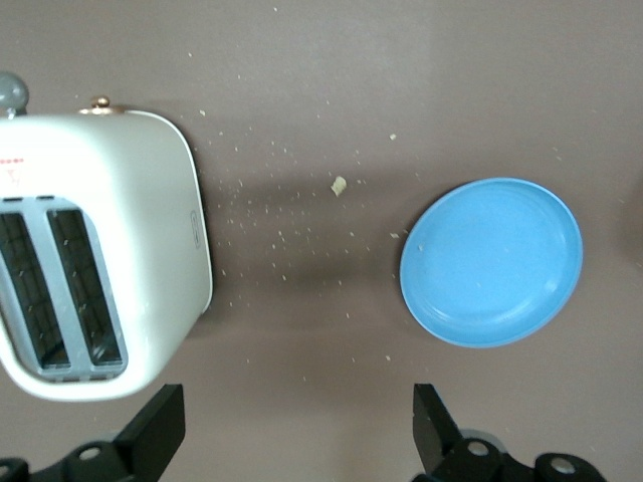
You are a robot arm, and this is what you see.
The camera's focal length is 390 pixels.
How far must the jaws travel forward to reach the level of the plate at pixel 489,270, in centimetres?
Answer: Roughly 28.5 cm ahead of the tips.
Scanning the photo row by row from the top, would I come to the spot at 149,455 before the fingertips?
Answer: No.
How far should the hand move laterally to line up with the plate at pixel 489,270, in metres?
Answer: For the plate at pixel 489,270: 0.200 m right.
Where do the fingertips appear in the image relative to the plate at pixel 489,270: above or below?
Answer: The fingertips appear below the plate at pixel 489,270 in the image.
